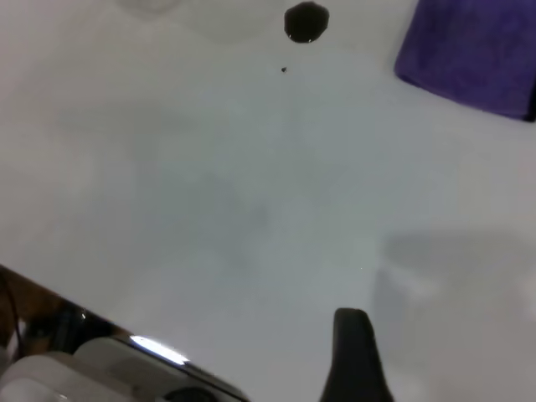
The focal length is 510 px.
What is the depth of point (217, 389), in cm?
39.1
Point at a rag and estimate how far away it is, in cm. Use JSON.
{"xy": [472, 54], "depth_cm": 37.9}
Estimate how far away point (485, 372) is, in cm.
35.7
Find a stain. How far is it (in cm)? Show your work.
Pixel: (306, 22)
Edges: (284, 22), (327, 22)
Size in the image = 327 - 284 = 43 px
Physical size ≈ 3.5 cm
Depth = focal length × physical size / size in the image = 510 × 3.5 / 43 = 41.5 cm
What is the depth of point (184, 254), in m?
0.412
